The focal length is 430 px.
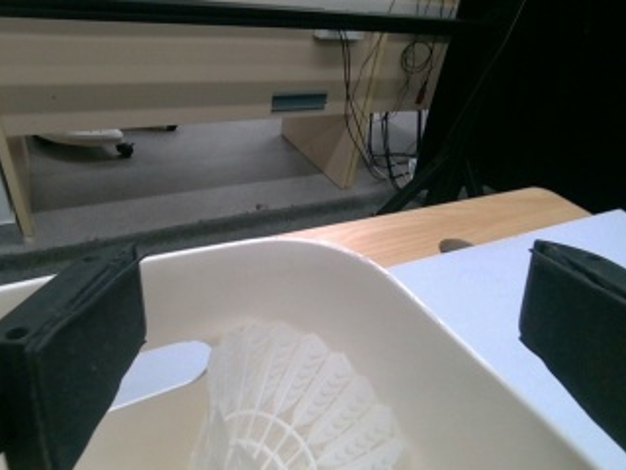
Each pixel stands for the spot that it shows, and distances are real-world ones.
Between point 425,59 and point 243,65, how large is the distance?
2.367 ft

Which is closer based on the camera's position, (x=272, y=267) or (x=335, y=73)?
(x=272, y=267)

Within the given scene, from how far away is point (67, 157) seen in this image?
161.8 centimetres

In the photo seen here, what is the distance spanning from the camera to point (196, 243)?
4.365 ft

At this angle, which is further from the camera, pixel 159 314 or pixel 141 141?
pixel 141 141

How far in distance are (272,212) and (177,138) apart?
701mm

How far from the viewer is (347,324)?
0.482ft

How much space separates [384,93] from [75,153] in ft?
4.072

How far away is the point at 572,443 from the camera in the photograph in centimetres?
8.2

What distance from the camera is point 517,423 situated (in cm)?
10.3

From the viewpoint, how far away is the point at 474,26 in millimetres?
1202

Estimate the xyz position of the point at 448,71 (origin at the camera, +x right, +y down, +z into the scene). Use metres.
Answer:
(0.422, -0.510, 1.348)

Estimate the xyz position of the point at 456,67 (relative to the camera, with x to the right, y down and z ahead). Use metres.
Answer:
(0.441, -0.516, 1.333)

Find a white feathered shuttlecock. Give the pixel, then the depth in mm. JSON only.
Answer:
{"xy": [302, 402], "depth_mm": 155}

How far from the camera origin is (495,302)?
0.369 metres

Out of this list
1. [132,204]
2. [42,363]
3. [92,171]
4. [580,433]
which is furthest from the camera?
[92,171]

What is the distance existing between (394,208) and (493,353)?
1220 mm

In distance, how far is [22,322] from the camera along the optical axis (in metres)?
0.059
